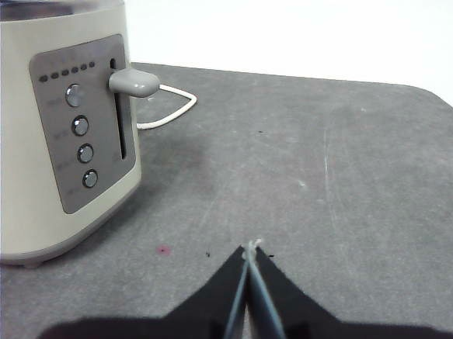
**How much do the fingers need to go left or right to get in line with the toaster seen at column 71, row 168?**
That's 12.2 cm to the left.

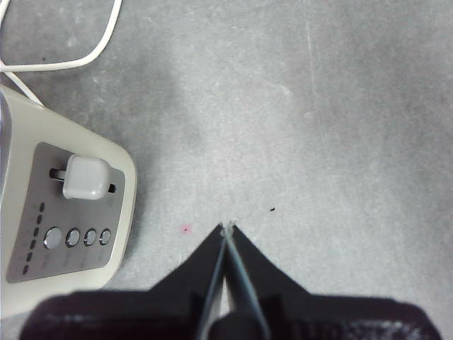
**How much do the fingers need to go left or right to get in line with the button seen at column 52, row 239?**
That's 11.6 cm to the left.

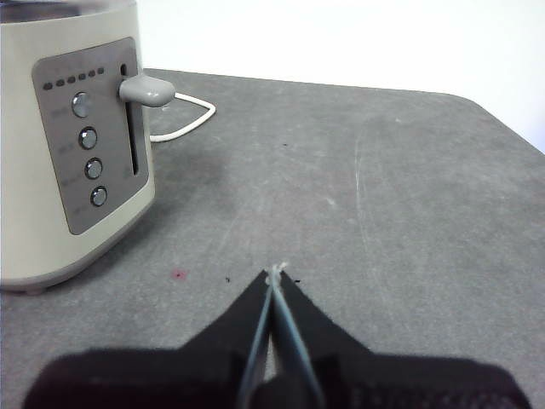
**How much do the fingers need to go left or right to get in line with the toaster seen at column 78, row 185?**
That's 12.2 cm to the left.

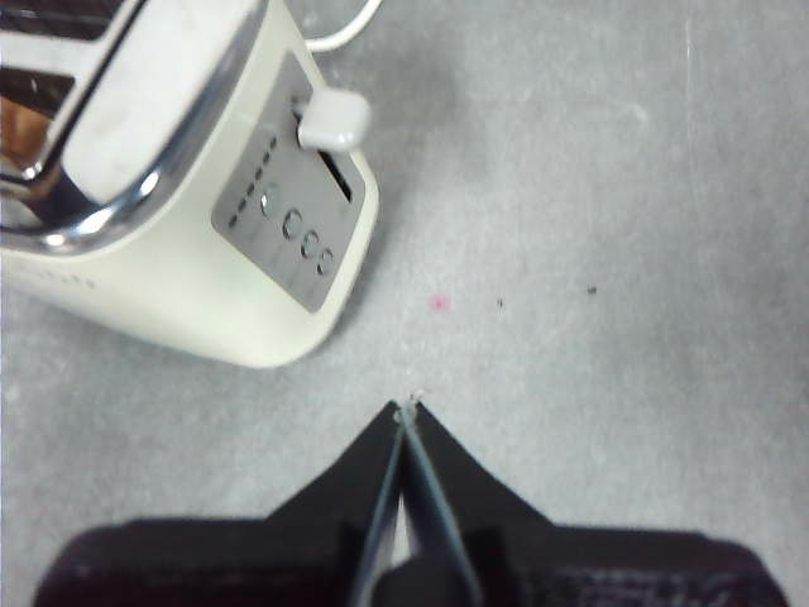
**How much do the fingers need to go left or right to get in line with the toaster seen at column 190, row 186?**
That's 7.9 cm to the left.

